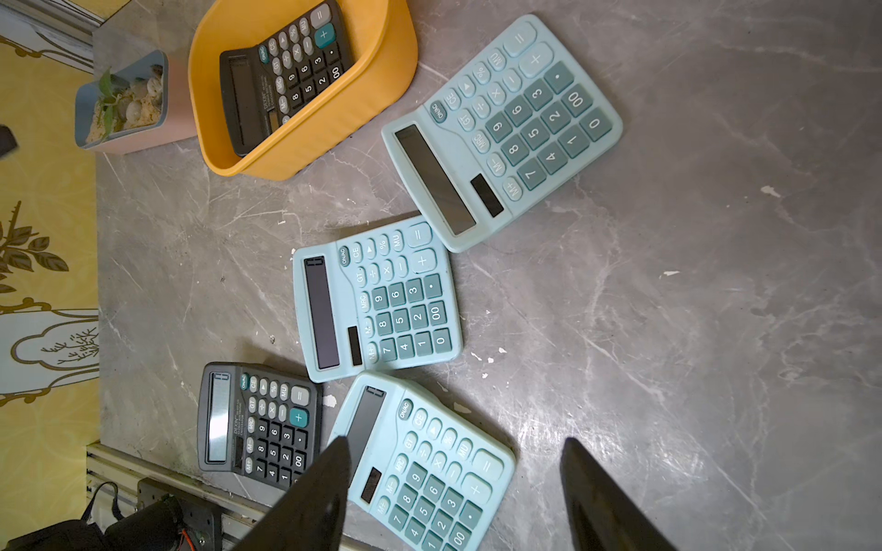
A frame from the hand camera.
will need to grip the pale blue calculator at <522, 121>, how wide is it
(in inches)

approx. 6.0 inches

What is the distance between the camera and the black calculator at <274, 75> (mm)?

approx. 336 millimeters

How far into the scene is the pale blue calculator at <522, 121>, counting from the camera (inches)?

approx. 9.3 inches

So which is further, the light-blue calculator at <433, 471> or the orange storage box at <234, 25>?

the orange storage box

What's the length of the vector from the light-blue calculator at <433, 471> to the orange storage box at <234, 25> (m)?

approx. 0.457 meters

